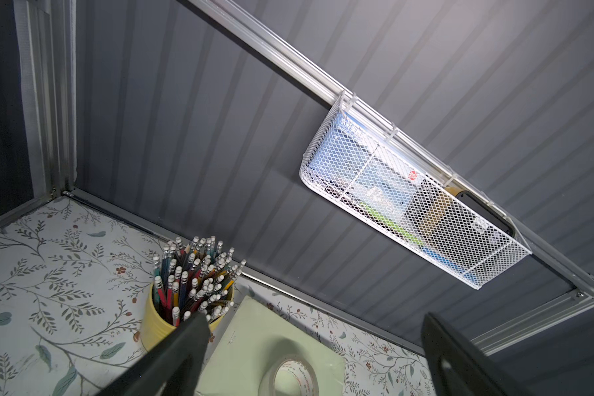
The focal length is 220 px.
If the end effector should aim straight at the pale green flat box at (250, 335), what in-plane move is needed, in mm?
124 mm to the left and 341 mm down, roughly.
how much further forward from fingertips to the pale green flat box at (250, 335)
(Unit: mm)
Roughly 215 mm ahead of the tips.
